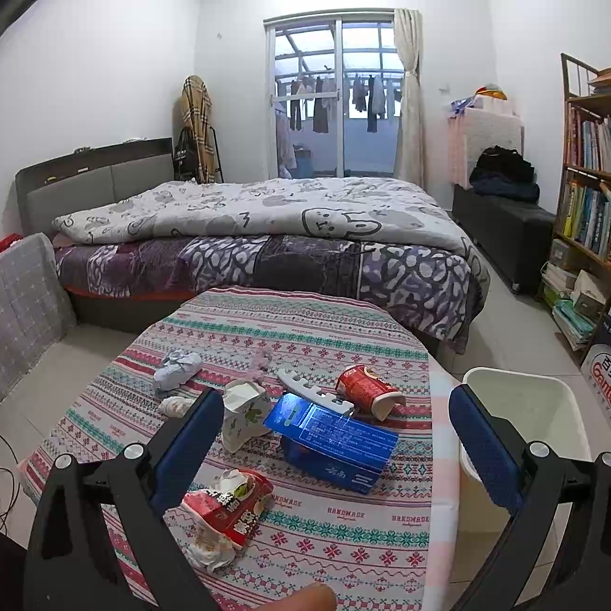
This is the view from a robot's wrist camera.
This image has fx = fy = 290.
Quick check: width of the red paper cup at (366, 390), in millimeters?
approx. 51 millimeters
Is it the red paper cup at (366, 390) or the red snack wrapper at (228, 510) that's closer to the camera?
the red snack wrapper
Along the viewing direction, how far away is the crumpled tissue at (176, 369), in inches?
approx. 16.1 inches
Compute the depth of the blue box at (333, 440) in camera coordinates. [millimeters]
approx. 301 millimeters
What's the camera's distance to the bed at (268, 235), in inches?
approx. 31.0 inches
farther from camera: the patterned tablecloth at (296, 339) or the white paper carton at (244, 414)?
the patterned tablecloth
